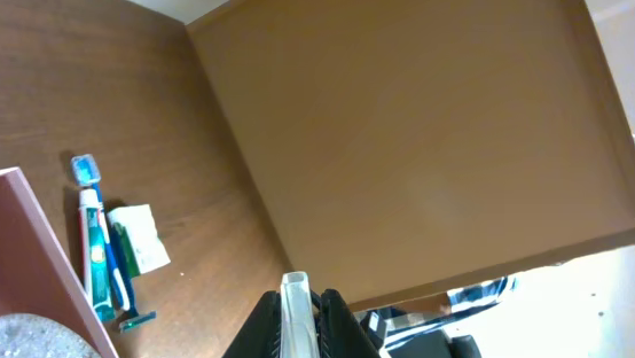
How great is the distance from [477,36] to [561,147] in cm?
30.1

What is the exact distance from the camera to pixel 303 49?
0.886m

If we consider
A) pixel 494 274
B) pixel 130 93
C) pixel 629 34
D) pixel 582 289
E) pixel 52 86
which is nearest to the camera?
pixel 52 86

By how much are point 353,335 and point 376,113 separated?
2.762 feet

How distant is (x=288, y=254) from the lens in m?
0.995

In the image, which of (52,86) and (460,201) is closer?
(52,86)

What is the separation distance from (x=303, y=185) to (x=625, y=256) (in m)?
2.558

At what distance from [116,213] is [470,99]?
73.6 centimetres

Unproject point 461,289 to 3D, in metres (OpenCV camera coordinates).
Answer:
(0.356, 0.274, 0.933)

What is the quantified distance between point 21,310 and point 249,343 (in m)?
0.335

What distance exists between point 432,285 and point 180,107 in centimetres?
71.7

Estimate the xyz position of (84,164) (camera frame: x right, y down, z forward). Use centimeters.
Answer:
(-27.9, -1.7, 43.4)

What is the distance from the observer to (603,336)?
101.40 inches

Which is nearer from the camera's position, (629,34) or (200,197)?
(200,197)

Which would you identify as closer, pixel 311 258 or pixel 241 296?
pixel 241 296

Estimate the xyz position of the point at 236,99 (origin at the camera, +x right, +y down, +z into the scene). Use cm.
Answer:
(-20.6, -20.3, 94.0)

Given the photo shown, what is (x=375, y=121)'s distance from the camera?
0.884 meters

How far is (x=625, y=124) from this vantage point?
0.762 meters

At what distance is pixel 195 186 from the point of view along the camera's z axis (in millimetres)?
681

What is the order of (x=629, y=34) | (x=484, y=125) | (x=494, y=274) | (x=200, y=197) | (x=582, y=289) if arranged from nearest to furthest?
(x=200, y=197) < (x=484, y=125) < (x=494, y=274) < (x=629, y=34) < (x=582, y=289)

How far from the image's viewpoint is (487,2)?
79.0cm

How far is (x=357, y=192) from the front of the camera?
3.042 feet

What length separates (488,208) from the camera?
0.874 metres
